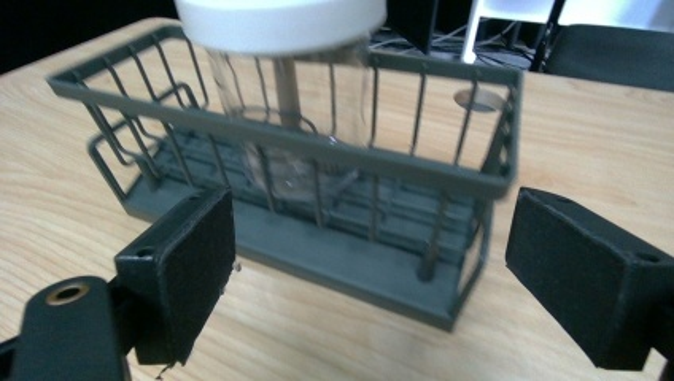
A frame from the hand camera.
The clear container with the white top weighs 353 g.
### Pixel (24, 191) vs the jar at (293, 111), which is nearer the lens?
the jar at (293, 111)

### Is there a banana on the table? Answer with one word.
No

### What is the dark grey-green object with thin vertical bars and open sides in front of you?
A wire-style basket

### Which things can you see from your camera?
I can see a dark basket holding a clear container with a white lid, a wooden table, my black gripper fingers, and some cables in the background.

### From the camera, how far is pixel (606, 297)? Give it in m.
~0.065 m

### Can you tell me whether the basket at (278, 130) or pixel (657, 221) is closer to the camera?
the basket at (278, 130)

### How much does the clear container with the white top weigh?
353 g

